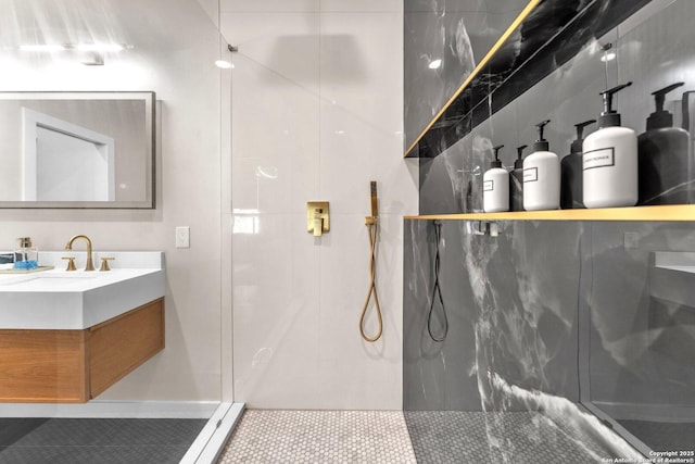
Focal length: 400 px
[request] camera to the soap bottle seen at column 610, row 160 distance pls
[reply] Roughly 0.67 m
[request] camera to the gold shower hose seen at column 373, row 280 distance pls
[reply] Roughly 2.29 m
[request] camera to the surface at column 388, row 37 distance pls
[reply] Roughly 2.29 m
